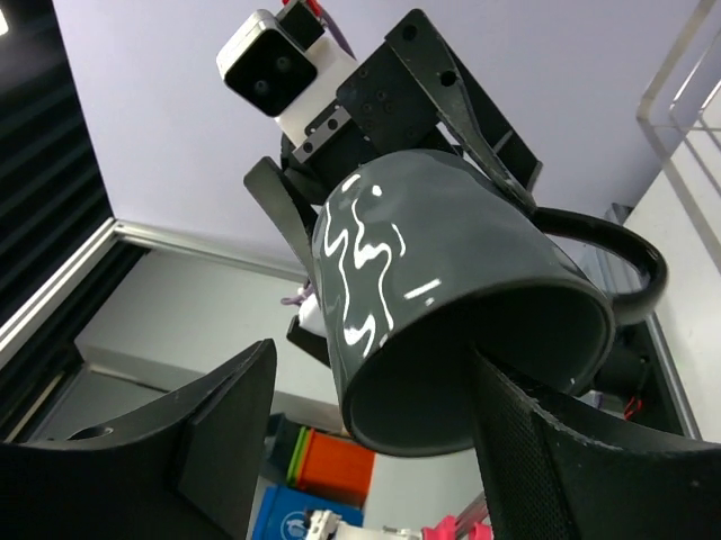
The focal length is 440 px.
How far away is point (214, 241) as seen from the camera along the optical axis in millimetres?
932

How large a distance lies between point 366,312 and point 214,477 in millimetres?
59

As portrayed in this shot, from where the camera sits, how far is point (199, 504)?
83 mm

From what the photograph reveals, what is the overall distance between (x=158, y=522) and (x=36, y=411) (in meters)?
3.296

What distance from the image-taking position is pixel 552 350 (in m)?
0.156

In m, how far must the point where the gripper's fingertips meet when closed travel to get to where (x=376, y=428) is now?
0.035

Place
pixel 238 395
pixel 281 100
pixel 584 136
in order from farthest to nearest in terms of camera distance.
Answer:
pixel 584 136 → pixel 281 100 → pixel 238 395

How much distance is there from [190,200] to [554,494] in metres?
0.895

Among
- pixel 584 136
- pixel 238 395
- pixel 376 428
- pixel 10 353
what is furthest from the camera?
pixel 10 353

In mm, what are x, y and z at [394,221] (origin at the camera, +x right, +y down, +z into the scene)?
(8, -18, 143)

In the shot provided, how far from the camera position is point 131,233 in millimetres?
929

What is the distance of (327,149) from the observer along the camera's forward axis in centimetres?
26.1

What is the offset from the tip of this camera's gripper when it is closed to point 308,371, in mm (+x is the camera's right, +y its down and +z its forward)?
(-354, 532, 2418)

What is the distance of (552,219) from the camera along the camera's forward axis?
0.180 m

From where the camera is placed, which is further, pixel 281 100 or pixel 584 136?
pixel 584 136

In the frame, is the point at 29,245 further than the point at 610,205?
Yes

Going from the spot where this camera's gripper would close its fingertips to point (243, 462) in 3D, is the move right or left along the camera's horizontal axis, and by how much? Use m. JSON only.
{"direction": "left", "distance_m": 0.030}

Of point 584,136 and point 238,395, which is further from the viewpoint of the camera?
point 584,136

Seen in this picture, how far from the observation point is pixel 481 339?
0.555 ft

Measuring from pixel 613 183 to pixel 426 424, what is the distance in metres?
0.664

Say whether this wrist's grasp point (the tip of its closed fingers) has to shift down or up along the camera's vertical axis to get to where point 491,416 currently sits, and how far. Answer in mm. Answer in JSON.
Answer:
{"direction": "down", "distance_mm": 18}

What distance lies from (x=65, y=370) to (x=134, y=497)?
133.09 inches

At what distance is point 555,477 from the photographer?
2.88 inches

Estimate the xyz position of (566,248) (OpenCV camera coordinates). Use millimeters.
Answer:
(352, -52, 790)

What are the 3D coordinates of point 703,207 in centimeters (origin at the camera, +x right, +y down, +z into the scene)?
(38.6, -8.0, 50.6)

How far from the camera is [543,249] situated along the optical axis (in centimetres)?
13.0

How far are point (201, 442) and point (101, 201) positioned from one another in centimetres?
327.5
